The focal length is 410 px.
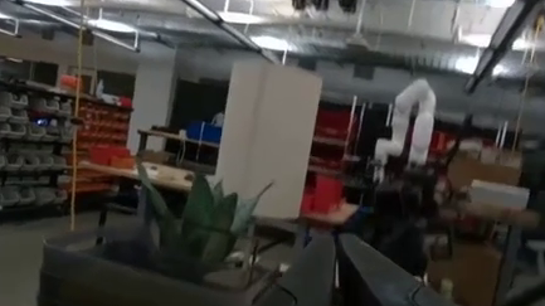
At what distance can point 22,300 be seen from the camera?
2.51m

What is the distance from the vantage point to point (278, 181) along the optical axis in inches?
27.15

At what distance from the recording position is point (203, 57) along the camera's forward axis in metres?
5.33

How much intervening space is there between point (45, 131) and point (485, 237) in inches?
160.52

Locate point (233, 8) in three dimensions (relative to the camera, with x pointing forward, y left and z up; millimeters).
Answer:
(4780, 427, 1624)

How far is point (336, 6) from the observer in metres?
4.33

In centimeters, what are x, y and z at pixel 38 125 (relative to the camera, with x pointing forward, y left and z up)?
(411.9, 224.2, 25.6)

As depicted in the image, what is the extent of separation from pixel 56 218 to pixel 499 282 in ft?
13.34

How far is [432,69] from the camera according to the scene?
15.105 feet

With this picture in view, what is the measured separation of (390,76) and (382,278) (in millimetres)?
4948

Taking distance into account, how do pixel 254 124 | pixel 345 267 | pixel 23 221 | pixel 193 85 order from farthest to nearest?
pixel 193 85, pixel 23 221, pixel 254 124, pixel 345 267

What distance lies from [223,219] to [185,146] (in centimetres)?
449.8

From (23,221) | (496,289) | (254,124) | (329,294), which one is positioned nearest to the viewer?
(329,294)

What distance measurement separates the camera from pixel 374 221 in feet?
2.01

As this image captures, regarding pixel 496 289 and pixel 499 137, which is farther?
pixel 499 137

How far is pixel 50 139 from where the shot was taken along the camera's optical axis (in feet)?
13.84

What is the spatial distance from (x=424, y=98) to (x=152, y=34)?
4161 mm

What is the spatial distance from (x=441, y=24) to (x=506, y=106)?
48.73 inches

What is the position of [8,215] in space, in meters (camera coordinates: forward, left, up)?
(3.950, 2.462, -0.596)

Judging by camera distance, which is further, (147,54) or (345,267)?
(147,54)

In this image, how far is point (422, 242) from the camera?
1.912 feet

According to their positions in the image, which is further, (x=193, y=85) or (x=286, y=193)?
(x=193, y=85)

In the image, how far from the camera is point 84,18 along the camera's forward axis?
5.45m
